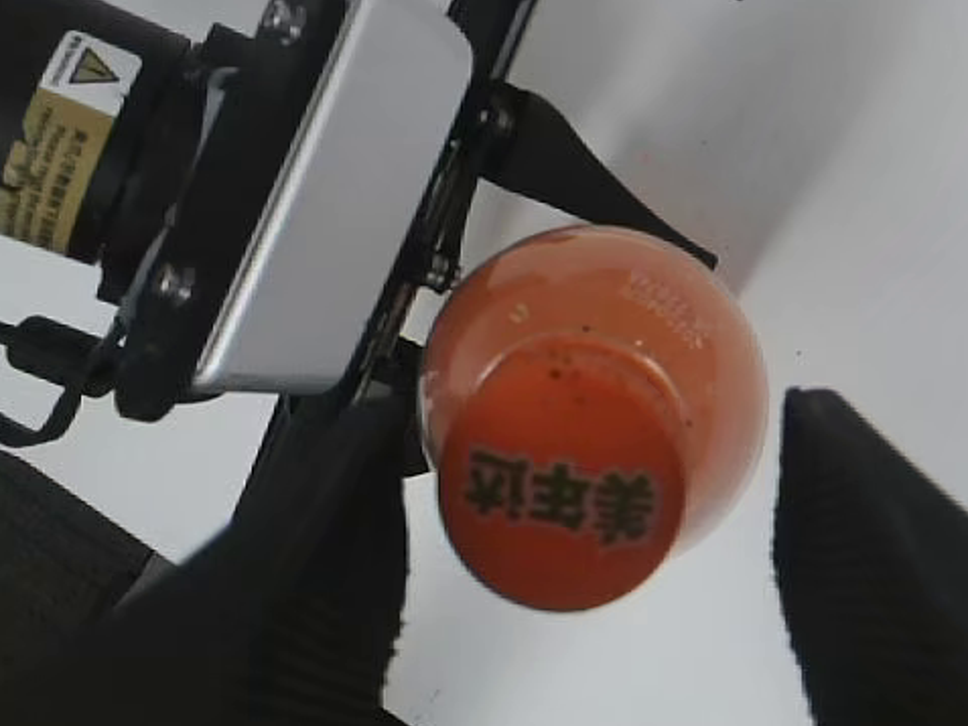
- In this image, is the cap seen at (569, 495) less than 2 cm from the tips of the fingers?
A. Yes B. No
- A
